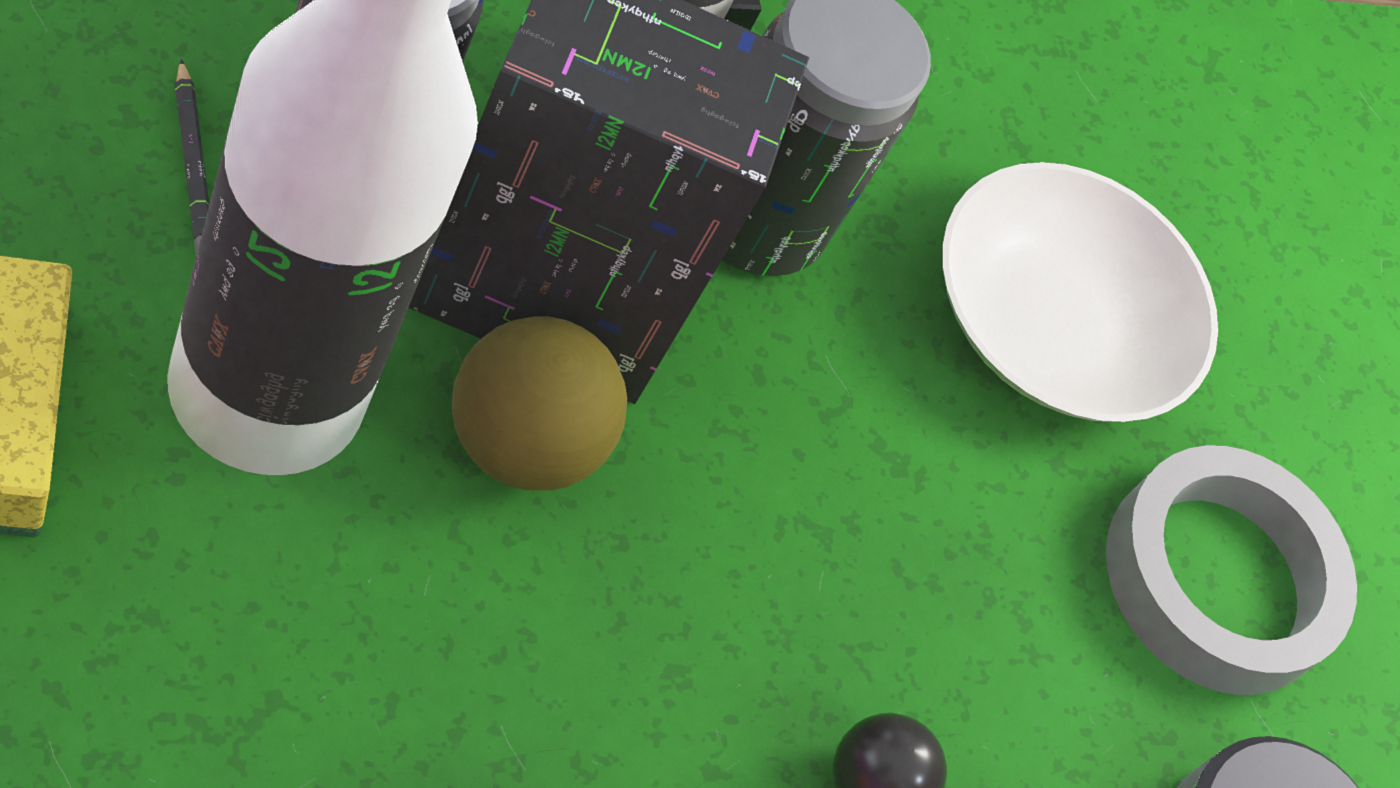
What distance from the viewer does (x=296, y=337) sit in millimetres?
800

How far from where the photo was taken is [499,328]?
88.9cm

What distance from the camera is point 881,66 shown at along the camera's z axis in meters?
0.91

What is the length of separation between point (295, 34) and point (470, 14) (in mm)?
166

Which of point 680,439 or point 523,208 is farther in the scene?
point 680,439

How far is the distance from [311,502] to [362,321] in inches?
4.42

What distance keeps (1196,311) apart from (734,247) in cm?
21.3

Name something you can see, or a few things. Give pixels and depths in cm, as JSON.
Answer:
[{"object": "pencil", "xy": [192, 152], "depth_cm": 93.5}, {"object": "ball", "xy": [539, 403], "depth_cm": 86.4}]

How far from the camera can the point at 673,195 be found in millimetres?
838

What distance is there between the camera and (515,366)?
868mm

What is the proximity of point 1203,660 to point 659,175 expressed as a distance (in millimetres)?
313

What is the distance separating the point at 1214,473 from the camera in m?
1.00

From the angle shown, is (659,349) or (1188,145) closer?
(659,349)

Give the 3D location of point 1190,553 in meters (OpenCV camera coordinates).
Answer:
(0.209, 0.068, 1.003)

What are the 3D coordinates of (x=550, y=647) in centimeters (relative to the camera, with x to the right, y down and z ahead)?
(-5.6, 9.6, 88.6)

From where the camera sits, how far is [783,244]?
0.98 meters

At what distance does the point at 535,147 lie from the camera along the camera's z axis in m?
0.84
